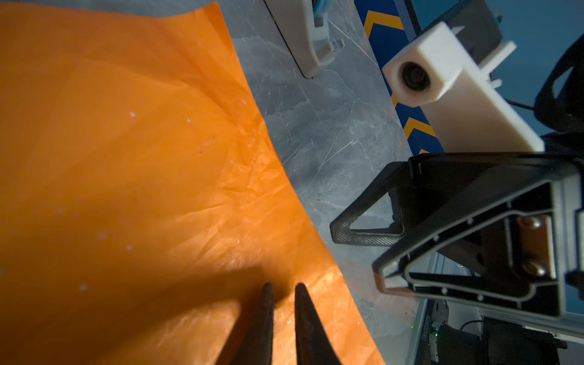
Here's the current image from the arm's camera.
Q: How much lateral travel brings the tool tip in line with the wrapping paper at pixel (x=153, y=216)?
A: left: 47 mm
